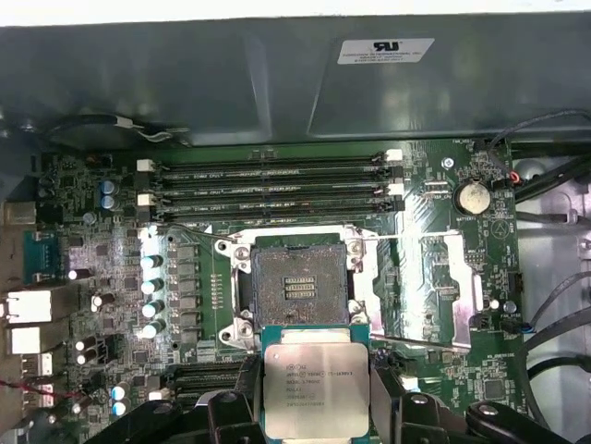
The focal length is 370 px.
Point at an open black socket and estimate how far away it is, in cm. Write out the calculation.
Pixel: (295, 289)
Opposite edges: (252, 288), (347, 283)
Size in pixels = √((347 − 252)² + (288 − 283)²) = 95 px
True size ≈ 5.9 cm
Depth = focal length × true size ÷ size in pixels = 370 × 5.9 ÷ 95 = 23.0 cm
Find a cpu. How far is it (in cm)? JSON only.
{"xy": [316, 384], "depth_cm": 14.8}
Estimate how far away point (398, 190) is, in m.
0.218
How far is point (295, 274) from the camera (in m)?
0.229
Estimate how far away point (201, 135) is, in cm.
21.9
